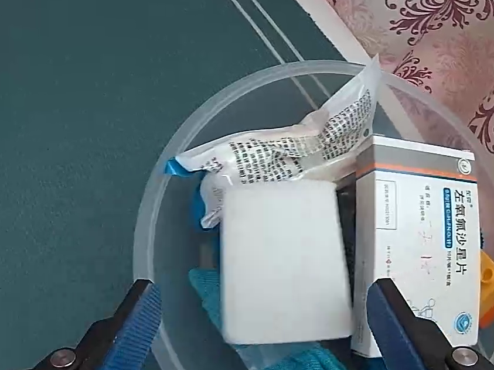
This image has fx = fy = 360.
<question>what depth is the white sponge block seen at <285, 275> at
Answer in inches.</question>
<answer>approx. 4.8 inches</answer>
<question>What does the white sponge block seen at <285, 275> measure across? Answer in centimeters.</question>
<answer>approx. 4.4 centimeters</answer>
